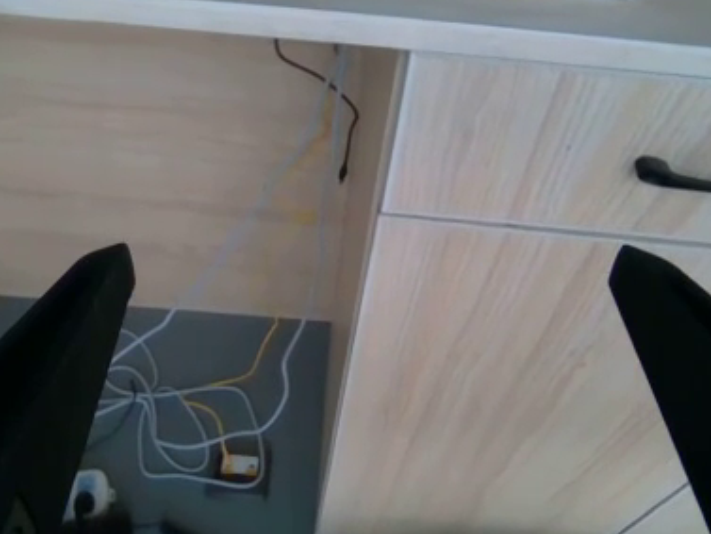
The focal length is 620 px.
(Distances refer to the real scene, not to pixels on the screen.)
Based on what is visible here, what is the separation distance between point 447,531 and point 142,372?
63.6cm

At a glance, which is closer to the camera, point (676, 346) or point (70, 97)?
point (676, 346)

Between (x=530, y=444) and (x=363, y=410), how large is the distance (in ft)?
0.668

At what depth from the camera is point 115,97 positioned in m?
0.928

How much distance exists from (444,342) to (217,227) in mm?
646

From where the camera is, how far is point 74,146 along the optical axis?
39.16 inches

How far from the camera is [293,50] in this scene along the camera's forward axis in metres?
0.848

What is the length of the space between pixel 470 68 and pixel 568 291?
22.6 cm

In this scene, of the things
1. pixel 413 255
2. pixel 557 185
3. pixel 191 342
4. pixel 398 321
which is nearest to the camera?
pixel 557 185

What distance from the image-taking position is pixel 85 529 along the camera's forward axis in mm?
992

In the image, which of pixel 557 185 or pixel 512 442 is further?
pixel 512 442

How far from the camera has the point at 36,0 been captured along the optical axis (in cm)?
34.3

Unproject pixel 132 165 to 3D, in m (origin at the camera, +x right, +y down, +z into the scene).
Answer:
(-0.358, -0.164, 1.022)

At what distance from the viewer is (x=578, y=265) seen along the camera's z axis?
0.493 m

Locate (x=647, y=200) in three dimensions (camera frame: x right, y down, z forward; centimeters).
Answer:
(20.2, -4.5, 44.2)

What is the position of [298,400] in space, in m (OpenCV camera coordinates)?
(-0.103, 0.257, 1.194)

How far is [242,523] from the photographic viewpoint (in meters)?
1.051

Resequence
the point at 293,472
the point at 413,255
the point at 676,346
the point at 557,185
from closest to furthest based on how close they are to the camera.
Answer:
the point at 676,346 < the point at 557,185 < the point at 413,255 < the point at 293,472

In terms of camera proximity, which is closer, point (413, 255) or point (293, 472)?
point (413, 255)

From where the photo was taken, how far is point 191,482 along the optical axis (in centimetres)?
108.7

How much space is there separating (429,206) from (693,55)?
17.9 cm

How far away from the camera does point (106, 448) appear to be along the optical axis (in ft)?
3.636

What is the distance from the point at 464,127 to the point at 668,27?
12.4cm
